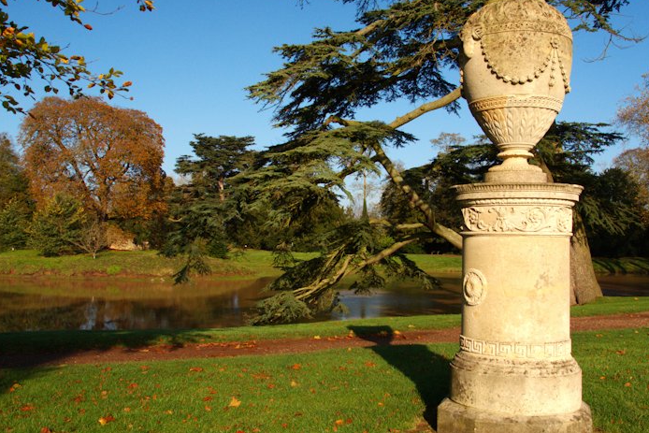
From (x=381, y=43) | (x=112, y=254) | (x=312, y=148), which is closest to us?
(x=312, y=148)

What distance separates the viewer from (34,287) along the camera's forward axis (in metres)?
30.4

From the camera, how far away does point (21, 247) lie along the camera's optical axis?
4350cm

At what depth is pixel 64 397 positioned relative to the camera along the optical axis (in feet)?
20.2

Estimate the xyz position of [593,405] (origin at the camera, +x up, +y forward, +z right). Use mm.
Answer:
(-1706, 5545, 2431)

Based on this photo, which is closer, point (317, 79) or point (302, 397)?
point (302, 397)

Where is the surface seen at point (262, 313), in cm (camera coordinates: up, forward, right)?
(-208, 1292, -134)

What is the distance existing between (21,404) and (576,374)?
16.6ft

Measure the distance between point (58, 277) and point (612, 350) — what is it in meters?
33.3

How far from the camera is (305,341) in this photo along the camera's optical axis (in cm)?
1141

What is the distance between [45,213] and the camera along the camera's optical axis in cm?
3813

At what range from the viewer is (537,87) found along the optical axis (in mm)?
4868

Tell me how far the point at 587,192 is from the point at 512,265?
13750mm

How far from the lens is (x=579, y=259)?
17645 millimetres

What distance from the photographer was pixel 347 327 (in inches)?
501

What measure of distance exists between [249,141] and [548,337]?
110 feet

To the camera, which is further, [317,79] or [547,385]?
[317,79]

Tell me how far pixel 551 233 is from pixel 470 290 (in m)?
0.77

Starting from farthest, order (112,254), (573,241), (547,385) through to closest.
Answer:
(112,254) → (573,241) → (547,385)

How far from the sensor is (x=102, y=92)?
236 inches

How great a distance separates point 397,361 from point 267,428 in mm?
3370

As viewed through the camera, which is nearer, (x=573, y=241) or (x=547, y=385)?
(x=547, y=385)

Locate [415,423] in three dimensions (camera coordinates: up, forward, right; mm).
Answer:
(-1786, 5273, 787)
